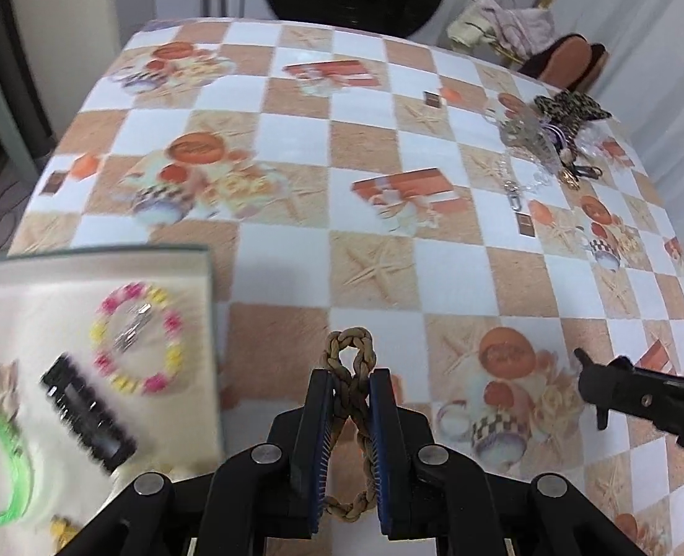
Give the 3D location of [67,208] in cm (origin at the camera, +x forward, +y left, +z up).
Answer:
(24.7, 22.3, 5.7)

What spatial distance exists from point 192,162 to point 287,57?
18.8cm

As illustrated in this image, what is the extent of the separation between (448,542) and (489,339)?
0.23 m

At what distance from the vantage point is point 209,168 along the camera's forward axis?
29.0 centimetres

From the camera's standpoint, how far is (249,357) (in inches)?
9.01

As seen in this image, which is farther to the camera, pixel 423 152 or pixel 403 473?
pixel 423 152

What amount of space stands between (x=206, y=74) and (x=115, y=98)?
0.10 meters

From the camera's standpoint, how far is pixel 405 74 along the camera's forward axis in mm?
403

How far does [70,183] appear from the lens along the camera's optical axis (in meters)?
0.26

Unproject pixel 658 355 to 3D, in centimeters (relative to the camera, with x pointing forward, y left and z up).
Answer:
(29.6, -33.6, -8.2)

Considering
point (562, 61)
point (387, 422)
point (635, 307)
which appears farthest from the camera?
point (562, 61)

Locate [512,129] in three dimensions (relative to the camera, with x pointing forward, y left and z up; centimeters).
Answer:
(37.9, -19.1, 16.8)

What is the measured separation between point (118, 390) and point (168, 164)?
0.18 metres

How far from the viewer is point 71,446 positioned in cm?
17.1

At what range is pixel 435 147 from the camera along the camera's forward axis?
0.35 metres

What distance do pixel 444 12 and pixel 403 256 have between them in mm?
973

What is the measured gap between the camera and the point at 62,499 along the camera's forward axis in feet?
0.50

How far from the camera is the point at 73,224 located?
243mm

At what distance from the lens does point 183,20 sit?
0.40 m

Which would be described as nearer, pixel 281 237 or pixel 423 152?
pixel 281 237

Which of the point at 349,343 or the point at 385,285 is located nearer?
the point at 349,343

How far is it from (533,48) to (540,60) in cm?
8.4

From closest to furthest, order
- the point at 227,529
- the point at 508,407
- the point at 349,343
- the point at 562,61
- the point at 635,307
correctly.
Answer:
1. the point at 227,529
2. the point at 349,343
3. the point at 508,407
4. the point at 635,307
5. the point at 562,61
